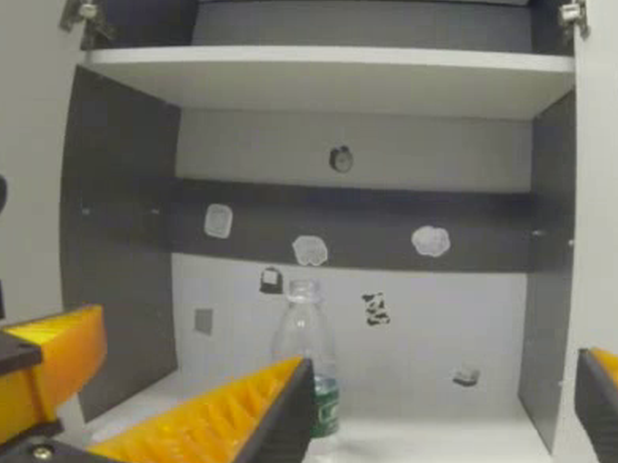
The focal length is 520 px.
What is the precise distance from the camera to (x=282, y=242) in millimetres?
705

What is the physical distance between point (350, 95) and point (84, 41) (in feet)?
0.955

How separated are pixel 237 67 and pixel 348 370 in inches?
19.62

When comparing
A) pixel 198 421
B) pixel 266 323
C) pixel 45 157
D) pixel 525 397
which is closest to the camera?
pixel 198 421

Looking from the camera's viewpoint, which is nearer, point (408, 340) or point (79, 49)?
point (79, 49)

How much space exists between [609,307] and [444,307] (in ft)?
1.264

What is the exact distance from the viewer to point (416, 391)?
70.7 cm

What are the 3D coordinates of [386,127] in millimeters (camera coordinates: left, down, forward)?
(-103, -159, 664)

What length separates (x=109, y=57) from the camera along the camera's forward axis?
42.8 centimetres

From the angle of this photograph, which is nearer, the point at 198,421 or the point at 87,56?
the point at 198,421

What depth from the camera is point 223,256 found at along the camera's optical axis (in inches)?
28.23

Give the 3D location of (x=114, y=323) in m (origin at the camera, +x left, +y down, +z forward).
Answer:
(0.233, 0.127, 0.565)

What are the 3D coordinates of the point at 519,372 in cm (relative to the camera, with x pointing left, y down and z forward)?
(-29.3, 24.6, 67.7)

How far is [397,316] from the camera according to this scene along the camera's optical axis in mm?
697

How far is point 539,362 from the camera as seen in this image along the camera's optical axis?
0.550 m

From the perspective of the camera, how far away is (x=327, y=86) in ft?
1.600

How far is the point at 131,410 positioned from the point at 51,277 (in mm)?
258

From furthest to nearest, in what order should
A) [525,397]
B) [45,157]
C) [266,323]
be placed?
1. [266,323]
2. [525,397]
3. [45,157]

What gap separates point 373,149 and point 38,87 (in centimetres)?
43.9

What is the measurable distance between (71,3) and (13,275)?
0.265 m

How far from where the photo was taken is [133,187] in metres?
0.585

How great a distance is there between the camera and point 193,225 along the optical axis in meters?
0.714

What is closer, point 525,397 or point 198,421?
point 198,421
